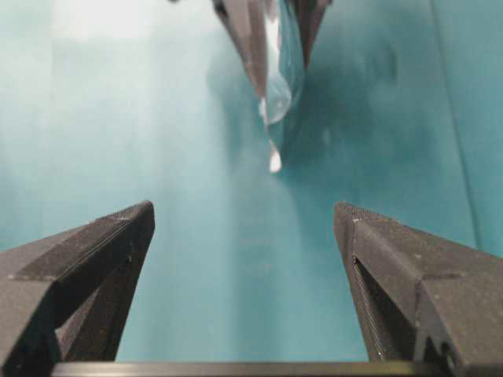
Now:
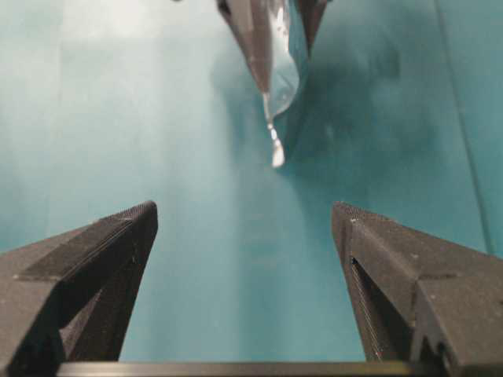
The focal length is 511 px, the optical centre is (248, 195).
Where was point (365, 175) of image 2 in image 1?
[361, 178]
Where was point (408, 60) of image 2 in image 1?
[403, 61]
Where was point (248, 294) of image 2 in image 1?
[244, 297]
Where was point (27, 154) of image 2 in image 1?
[21, 155]
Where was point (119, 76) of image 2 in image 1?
[114, 76]
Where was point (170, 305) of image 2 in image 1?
[166, 309]
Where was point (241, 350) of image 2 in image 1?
[237, 353]
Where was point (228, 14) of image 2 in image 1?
[225, 17]
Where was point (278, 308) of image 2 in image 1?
[274, 311]
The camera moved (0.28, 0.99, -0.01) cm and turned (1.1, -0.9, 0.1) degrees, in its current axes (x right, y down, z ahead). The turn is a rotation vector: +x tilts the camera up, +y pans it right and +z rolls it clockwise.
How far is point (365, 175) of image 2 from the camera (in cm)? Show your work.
In image 1: (361, 178)
Lens distortion: small
Without the rotation = (361, 178) rotated by (-1.1, 0.9, -0.1) degrees = (369, 188)
Shift in y = 188 - 175 = 13 px
Pixels from centre = 188 - 195 = -7 px
Depth = (focal length * move down - pixels from centre * move ahead) / shift = (511 * 0.99 - (-7) * (-0.01)) / 13 = (505.89 - 0.07) / 13 = 505.82 / 13 = 38.9 cm
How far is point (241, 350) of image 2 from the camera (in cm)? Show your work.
In image 1: (237, 353)
Lens distortion: small
Without the rotation = (237, 353) rotated by (-1.1, 0.9, -0.1) degrees = (245, 364)
Shift in y = 364 - 350 = 14 px
Pixels from centre = 364 - 195 = 169 px
Depth = (focal length * move down - pixels from centre * move ahead) / shift = (511 * 0.99 - 169 * (-0.01)) / 14 = (505.89 - (-1.69)) / 14 = 507.58 / 14 = 36.3 cm
